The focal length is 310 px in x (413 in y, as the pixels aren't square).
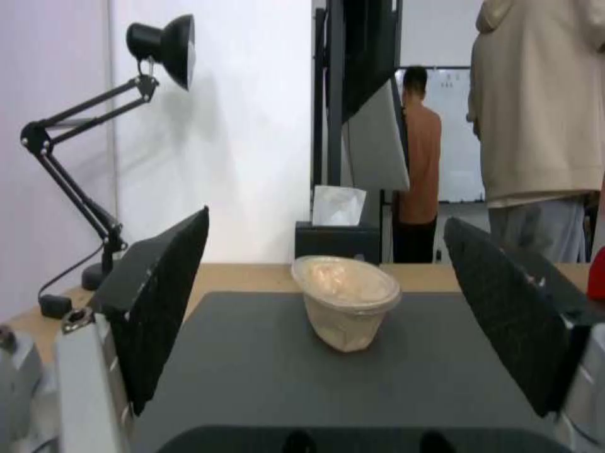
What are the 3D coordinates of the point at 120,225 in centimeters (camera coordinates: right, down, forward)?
(-41.5, -0.1, 69.5)

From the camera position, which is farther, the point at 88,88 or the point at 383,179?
the point at 383,179

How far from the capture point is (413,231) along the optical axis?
2.510m

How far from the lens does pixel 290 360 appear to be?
15.68 inches

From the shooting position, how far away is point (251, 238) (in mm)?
881

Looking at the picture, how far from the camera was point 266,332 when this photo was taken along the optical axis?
0.473 meters

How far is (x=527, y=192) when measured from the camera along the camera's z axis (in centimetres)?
114.0

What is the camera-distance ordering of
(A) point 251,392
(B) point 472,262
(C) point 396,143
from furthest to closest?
(C) point 396,143 > (A) point 251,392 > (B) point 472,262

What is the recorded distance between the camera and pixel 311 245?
0.724m

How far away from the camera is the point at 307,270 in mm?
531

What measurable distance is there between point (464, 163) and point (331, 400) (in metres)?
2.931

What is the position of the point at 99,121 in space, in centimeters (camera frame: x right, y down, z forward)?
(-43.0, -16.8, 64.4)

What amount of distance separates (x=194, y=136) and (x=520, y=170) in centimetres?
116.3

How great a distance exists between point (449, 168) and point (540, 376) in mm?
3043

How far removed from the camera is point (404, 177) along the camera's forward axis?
1913mm

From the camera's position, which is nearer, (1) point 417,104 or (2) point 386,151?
(2) point 386,151

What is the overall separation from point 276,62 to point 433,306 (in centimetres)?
61.3

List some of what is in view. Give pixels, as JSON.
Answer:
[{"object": "beige bowl", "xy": [346, 301]}]
